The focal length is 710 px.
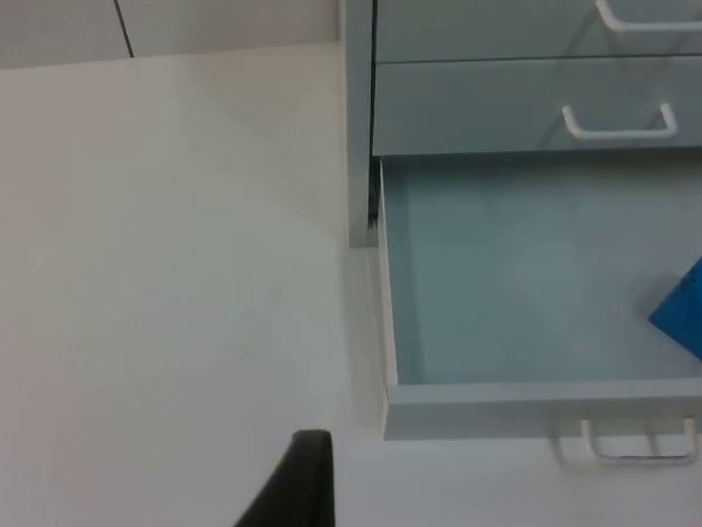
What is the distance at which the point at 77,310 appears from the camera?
0.53m

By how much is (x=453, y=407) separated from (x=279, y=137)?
1.053 feet

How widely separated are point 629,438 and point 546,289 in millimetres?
120

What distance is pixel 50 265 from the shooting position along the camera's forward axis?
55.0 centimetres

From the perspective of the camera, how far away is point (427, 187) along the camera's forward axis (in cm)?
56.8

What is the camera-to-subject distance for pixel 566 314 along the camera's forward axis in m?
0.52

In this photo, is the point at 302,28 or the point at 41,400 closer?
the point at 41,400

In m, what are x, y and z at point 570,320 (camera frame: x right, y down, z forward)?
(0.158, 0.041, 0.515)

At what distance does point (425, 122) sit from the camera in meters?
0.47

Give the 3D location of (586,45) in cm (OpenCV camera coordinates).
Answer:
(13.8, -12.8, 42.6)

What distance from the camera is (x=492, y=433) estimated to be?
0.46 metres

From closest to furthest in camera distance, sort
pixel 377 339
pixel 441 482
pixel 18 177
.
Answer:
1. pixel 441 482
2. pixel 377 339
3. pixel 18 177

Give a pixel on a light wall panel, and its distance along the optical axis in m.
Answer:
(44, 22), 0.654 m

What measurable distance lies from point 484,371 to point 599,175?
199 millimetres

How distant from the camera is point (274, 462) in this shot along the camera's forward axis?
1.493ft

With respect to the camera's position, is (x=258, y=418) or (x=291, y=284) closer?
(x=258, y=418)

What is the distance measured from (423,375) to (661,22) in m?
0.26

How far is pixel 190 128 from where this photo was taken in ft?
2.11
